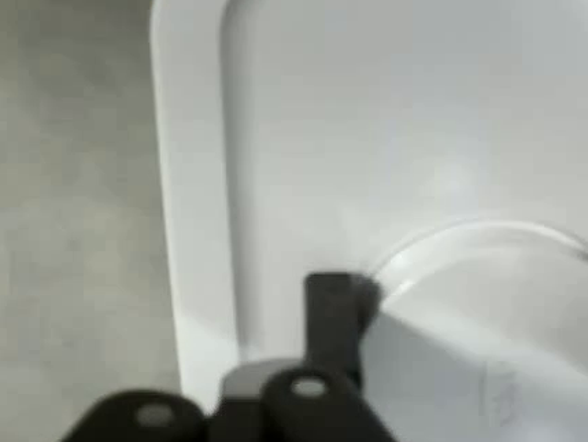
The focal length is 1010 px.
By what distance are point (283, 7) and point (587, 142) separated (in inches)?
2.24

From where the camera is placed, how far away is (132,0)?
36.9 cm

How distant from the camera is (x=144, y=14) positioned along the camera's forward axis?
1.218ft

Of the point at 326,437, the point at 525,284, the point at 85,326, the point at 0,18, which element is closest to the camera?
the point at 326,437

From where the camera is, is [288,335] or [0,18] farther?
[0,18]

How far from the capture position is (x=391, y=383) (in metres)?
0.172

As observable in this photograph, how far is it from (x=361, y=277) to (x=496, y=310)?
2.6cm

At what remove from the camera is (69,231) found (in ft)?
1.350

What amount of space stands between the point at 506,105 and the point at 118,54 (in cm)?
23.6

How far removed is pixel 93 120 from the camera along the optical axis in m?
0.390

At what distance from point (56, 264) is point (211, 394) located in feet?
0.805

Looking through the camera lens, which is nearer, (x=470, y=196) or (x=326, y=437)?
(x=326, y=437)

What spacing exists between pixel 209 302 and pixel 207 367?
0.042ft

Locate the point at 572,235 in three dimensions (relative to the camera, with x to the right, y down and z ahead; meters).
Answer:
(0.050, 0.003, 0.177)

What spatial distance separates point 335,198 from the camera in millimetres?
177

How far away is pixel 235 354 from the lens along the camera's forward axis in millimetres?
183

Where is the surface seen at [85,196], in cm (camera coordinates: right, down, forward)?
(-8.3, -1.0, 40.5)

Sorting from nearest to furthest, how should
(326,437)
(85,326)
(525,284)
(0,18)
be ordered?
1. (326,437)
2. (525,284)
3. (0,18)
4. (85,326)

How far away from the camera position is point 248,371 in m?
0.142

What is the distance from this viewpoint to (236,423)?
0.125 metres

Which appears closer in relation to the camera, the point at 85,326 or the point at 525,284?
the point at 525,284

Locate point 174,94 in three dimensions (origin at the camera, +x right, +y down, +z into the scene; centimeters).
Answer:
(-2.0, -2.2, 17.3)
